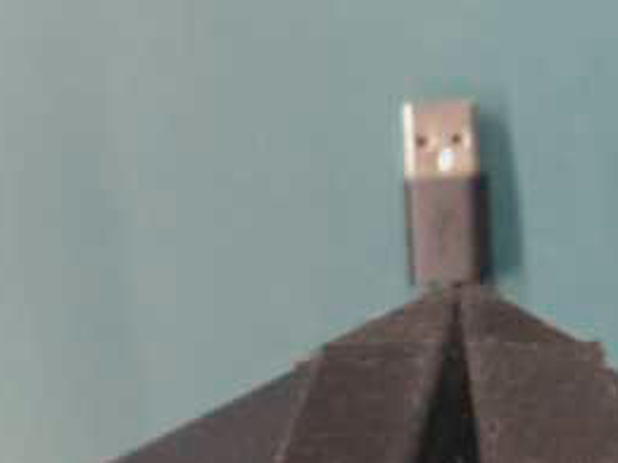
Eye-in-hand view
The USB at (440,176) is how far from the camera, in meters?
0.235 metres.
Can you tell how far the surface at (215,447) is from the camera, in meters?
0.097 metres.
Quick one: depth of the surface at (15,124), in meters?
0.260 metres.
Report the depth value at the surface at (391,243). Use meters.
0.243 metres.
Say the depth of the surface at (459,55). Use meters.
0.244 metres.
